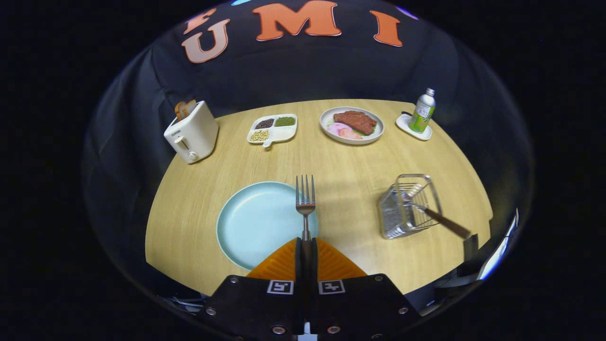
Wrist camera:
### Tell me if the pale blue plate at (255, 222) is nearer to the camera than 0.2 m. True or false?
false

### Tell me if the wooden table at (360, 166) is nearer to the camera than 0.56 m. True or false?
true

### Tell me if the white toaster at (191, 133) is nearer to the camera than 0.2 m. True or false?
false

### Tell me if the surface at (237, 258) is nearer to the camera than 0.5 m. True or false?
true

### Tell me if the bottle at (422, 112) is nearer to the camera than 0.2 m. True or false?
false

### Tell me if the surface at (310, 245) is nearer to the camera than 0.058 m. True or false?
false

